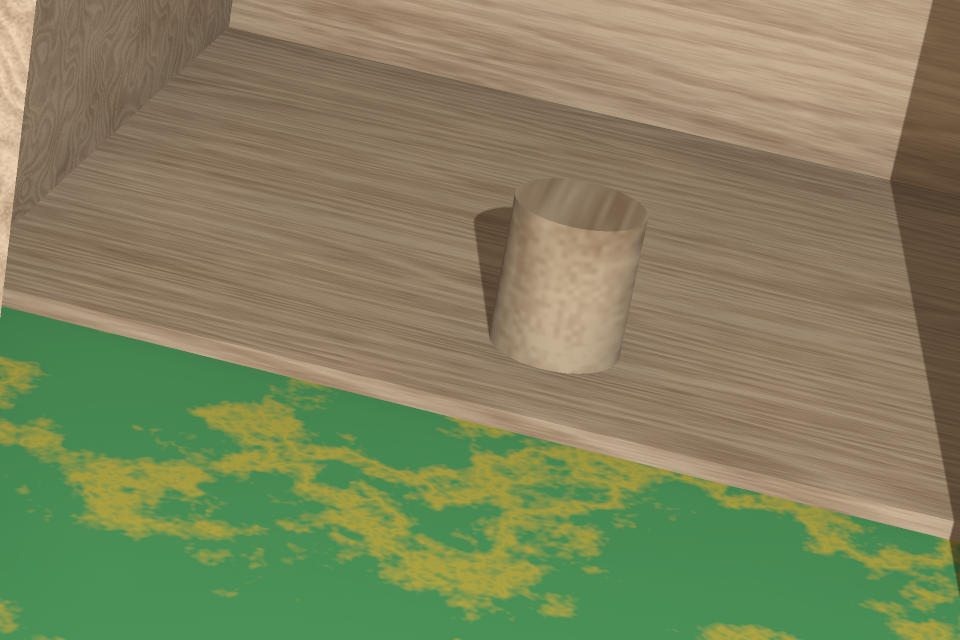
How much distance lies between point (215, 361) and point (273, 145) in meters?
0.18

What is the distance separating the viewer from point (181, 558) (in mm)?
770

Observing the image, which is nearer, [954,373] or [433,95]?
[954,373]

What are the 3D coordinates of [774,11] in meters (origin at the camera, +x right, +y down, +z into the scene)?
(0.110, -0.115, 1.108)

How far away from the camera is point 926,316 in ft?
3.28

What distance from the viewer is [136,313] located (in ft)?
2.93

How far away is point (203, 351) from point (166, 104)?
20.0 cm

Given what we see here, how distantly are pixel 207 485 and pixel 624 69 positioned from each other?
0.37 metres

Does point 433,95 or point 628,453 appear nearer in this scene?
point 628,453

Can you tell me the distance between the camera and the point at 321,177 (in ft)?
3.36

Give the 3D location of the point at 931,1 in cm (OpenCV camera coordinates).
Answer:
(16.7, -11.8, 109.4)

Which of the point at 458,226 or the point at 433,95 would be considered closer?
the point at 458,226

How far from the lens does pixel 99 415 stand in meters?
0.84

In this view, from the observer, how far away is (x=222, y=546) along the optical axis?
30.71 inches

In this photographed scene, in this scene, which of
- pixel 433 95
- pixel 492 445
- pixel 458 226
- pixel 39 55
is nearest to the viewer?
pixel 492 445

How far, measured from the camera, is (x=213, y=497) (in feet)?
2.64

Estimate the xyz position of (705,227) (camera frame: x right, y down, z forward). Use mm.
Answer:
(79, -33, 1042)

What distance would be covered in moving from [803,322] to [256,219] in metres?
0.18

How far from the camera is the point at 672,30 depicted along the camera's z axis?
3.671ft

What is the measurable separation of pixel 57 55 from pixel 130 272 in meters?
0.08

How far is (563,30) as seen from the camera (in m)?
1.13

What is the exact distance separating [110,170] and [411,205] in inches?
4.05

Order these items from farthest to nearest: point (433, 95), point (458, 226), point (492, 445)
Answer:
point (433, 95) > point (458, 226) > point (492, 445)
